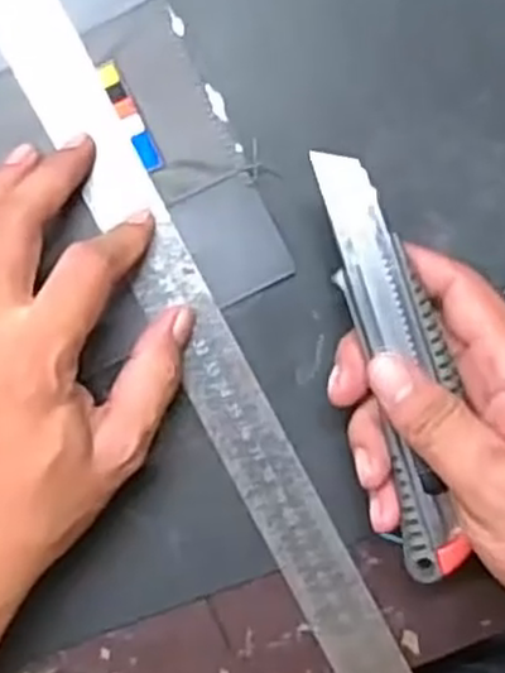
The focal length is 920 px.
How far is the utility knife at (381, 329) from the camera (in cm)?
35.1
